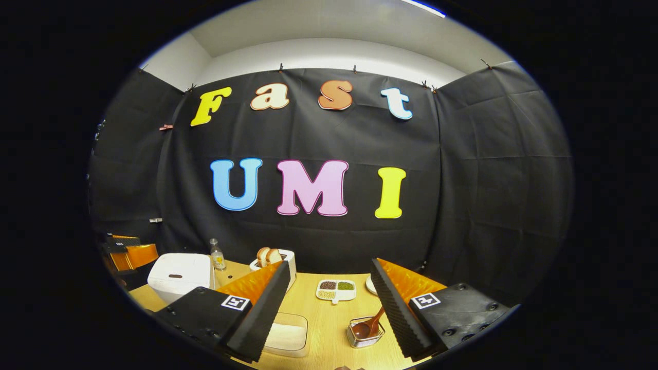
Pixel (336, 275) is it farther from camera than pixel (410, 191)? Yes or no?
No
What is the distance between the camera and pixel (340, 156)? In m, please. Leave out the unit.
0.808
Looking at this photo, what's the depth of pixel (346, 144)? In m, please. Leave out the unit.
0.812
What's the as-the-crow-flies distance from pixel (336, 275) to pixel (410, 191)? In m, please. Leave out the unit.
0.625
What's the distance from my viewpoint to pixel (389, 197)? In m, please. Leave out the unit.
0.821
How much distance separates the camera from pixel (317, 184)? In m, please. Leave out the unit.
0.802
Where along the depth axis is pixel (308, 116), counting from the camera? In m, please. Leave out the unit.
0.794
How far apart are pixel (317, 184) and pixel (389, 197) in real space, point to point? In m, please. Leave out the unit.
0.379
